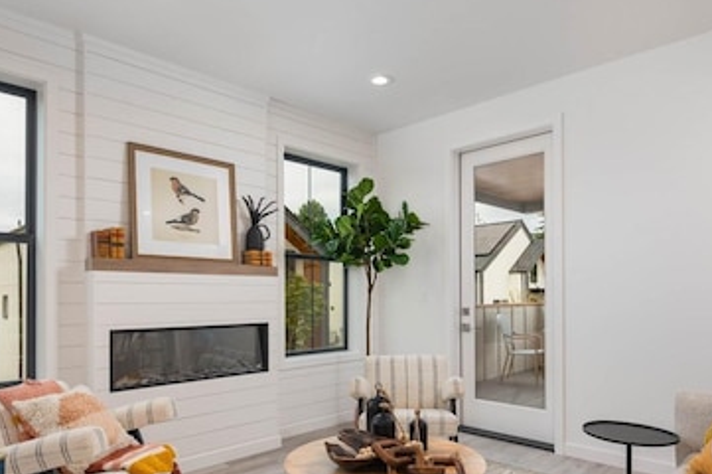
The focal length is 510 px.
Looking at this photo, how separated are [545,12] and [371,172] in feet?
7.69

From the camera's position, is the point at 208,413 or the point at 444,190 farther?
the point at 444,190

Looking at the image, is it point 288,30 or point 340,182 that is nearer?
point 288,30

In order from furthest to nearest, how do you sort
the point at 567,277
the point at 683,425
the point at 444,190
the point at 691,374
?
the point at 444,190
the point at 567,277
the point at 691,374
the point at 683,425

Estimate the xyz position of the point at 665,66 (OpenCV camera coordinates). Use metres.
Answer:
(1.99, -1.07, 3.38)

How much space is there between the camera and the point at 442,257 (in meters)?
4.51

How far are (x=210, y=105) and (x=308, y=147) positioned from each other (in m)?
0.96

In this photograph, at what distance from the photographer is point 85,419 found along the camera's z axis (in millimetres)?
2362

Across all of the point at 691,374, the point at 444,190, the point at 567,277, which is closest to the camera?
the point at 691,374

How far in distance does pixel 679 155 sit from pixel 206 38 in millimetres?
3053

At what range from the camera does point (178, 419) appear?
10.9 feet

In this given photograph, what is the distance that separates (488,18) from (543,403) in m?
2.74

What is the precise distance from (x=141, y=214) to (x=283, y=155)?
1.35m

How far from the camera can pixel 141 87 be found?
357 centimetres

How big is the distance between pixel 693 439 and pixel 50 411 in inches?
116

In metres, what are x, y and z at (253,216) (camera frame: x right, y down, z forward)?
(-0.79, -0.14, 4.03)

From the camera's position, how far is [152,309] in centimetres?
334

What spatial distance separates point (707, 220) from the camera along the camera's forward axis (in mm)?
3105

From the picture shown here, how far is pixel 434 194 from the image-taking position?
15.2ft

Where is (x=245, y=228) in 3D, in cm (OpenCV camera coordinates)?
(-86, -5, 407)

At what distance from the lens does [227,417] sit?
3585mm

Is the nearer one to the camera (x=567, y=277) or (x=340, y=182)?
(x=567, y=277)

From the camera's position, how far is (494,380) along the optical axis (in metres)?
4.22
